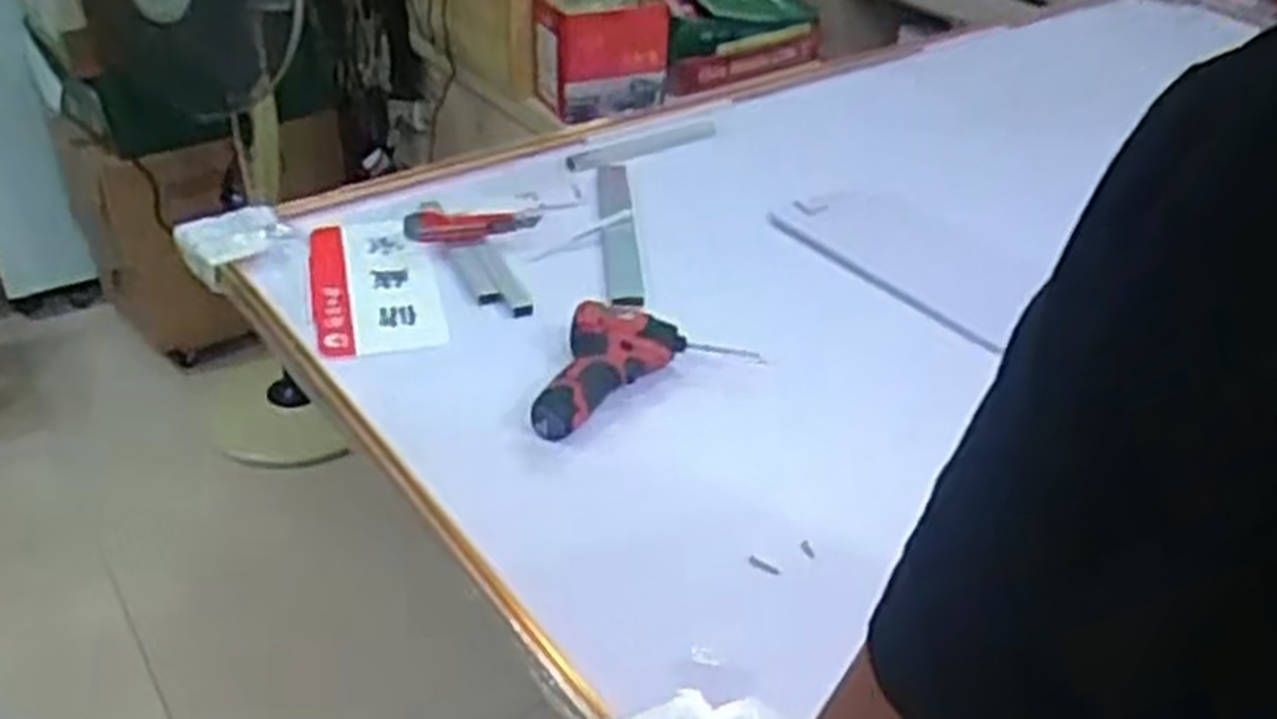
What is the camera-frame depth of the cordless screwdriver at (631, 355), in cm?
112.2
